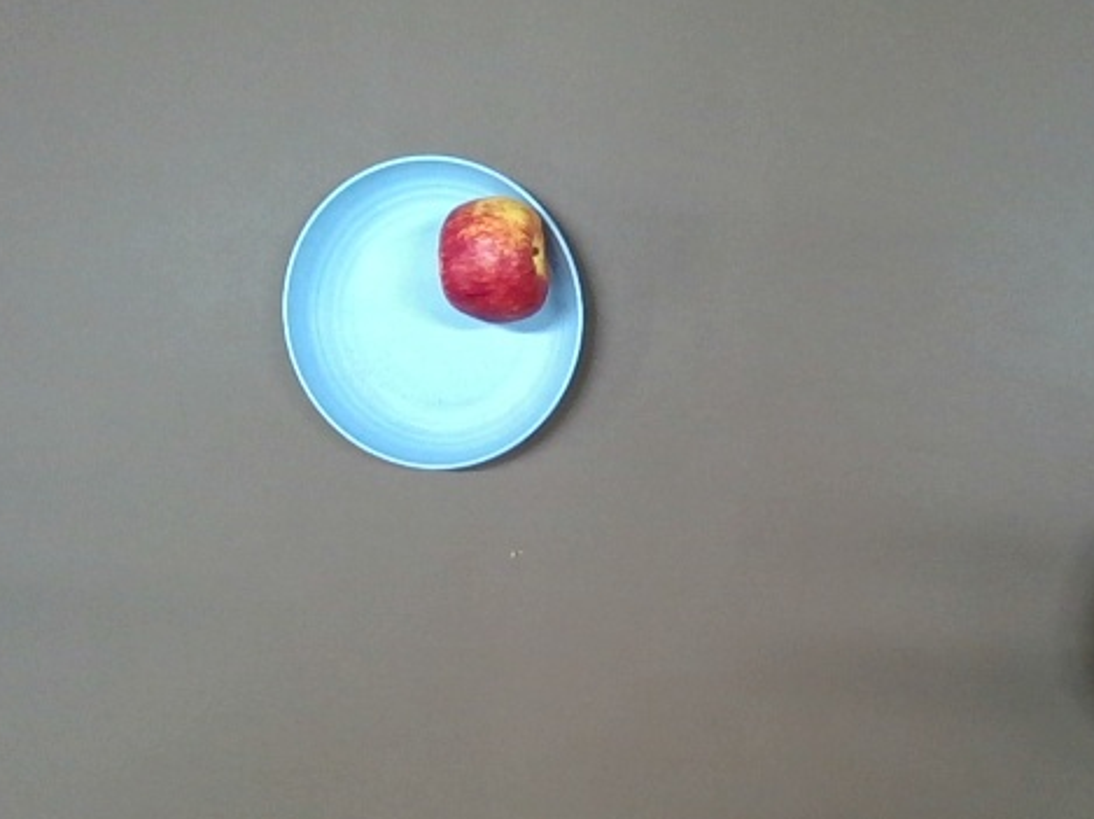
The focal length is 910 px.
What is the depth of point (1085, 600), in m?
0.619
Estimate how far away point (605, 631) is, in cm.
64.3
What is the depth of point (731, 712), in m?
0.648
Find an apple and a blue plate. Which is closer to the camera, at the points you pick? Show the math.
Apple: at (491, 243), depth ~ 53.5 cm
Blue plate: at (418, 383), depth ~ 61.2 cm
Compare the depths: 53.5 < 61.2
Closer: apple
